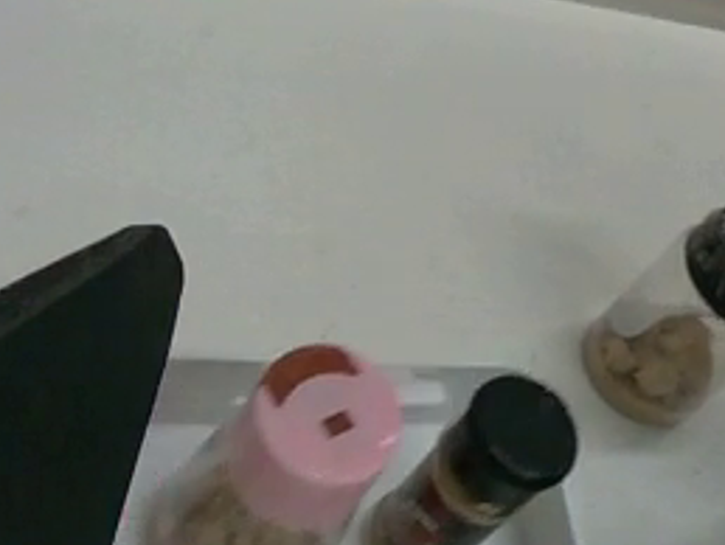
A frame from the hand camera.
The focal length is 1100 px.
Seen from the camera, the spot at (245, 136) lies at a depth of 0.538 m.
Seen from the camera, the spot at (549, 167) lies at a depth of 0.605 m.
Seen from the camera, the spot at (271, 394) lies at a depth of 0.340 m.
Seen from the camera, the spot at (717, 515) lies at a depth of 0.513 m.
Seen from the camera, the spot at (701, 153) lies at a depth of 0.662 m.
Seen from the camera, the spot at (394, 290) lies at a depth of 0.518 m.
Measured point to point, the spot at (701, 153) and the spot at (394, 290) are 0.256 m apart.
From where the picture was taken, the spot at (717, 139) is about 0.676 m away.
